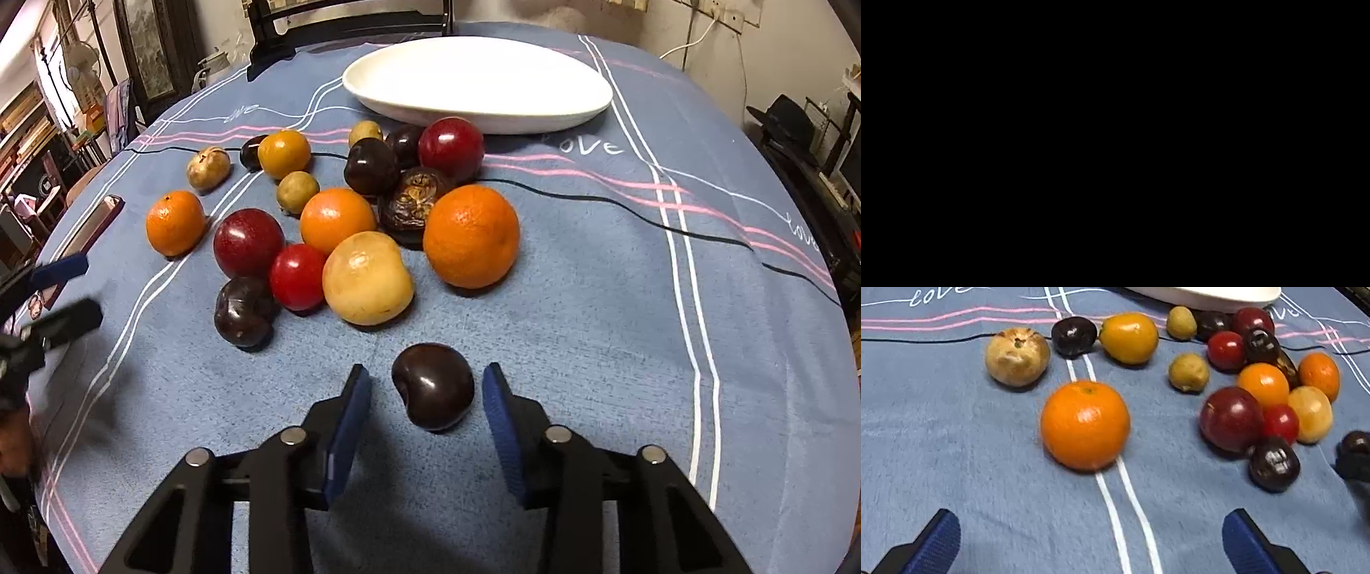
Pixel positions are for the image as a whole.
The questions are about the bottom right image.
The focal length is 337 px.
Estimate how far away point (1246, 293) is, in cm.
35.9
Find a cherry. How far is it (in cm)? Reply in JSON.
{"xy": [1357, 444], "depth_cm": 18.3}
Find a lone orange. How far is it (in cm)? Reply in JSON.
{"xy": [1085, 425], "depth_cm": 15.4}
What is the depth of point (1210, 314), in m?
0.267
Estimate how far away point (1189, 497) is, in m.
0.165
